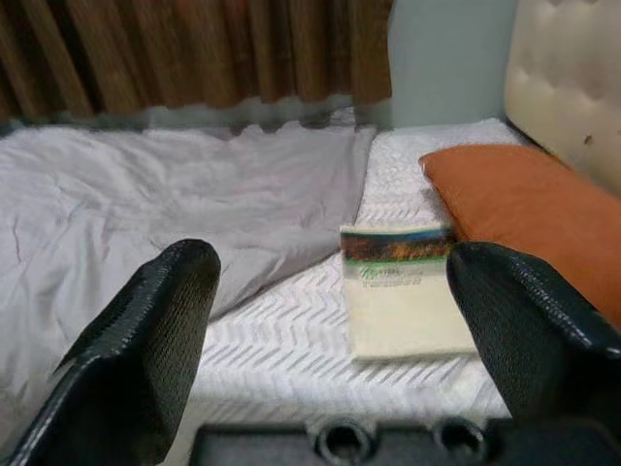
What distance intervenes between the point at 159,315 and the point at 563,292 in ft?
0.228

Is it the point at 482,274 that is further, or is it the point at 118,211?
the point at 118,211

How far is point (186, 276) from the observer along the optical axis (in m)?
0.079

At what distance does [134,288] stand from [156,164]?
1.067 m

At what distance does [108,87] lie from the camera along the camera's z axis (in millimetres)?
1220

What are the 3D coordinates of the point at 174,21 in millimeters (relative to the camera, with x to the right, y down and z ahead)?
(-395, -603, 1132)

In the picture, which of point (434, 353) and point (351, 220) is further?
point (351, 220)

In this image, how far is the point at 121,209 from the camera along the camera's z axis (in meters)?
0.841

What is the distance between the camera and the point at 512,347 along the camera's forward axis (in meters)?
0.075

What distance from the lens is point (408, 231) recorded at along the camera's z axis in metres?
0.665

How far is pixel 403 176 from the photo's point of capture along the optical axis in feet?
2.869

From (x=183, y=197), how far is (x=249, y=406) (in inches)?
21.74

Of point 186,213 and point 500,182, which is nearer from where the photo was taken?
point 500,182

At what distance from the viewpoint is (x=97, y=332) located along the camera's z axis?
61 millimetres

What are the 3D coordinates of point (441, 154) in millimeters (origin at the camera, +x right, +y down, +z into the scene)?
(238, -136, 712)

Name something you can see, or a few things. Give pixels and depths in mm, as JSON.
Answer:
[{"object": "book", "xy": [397, 286], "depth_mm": 540}]

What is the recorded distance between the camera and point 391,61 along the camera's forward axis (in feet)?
3.679

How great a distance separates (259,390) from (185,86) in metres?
1.056
